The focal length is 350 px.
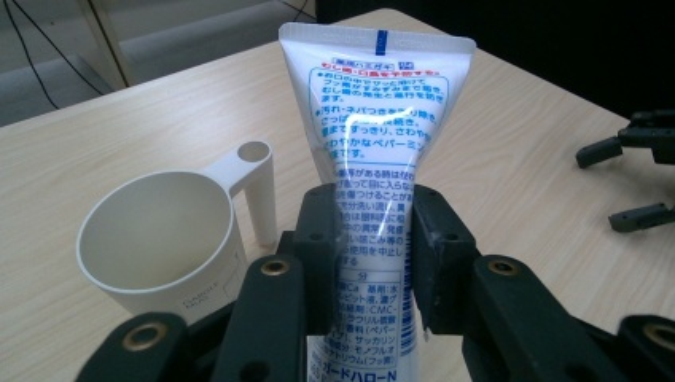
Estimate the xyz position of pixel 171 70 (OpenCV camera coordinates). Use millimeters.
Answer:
(-731, -531, 1520)

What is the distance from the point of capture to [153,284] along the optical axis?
22.5 centimetres

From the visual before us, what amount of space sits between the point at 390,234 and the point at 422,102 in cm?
4.0

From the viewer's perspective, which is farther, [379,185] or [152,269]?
[152,269]

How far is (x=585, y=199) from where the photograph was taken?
0.343 metres

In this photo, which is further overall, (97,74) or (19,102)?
(97,74)

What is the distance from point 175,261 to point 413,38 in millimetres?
211

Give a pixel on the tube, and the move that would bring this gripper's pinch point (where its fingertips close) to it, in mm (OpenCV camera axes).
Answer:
[374, 183], offset (0, -8, -19)

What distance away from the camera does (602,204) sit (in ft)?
1.119

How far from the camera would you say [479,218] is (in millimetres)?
316

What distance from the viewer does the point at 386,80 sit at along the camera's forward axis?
10.5cm

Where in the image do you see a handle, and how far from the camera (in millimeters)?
[253,191], 220 millimeters

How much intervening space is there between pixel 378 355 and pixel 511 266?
4.1 centimetres

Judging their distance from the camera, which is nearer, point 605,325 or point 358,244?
point 358,244

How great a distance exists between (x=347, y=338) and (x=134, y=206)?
0.162 m

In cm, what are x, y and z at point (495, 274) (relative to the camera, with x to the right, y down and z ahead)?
(3.2, 1.7, 6.9)

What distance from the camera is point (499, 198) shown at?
0.335 m

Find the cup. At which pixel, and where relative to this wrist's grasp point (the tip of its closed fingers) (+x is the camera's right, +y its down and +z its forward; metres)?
[159,234], offset (-0.122, 0.021, 0.104)

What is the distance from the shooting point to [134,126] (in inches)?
14.39

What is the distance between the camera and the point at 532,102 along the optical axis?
45.6cm
